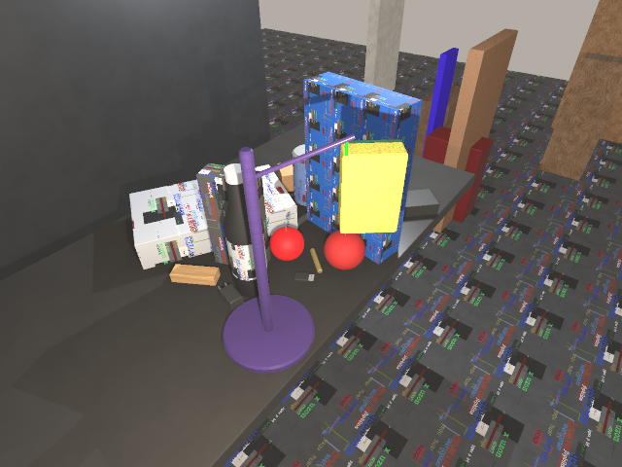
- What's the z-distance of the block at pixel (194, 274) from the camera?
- Around 27.3 in
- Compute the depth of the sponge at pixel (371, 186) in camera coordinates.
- Around 17.7 in
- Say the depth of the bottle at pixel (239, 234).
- Around 23.3 in
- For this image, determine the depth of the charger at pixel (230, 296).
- Around 25.7 in
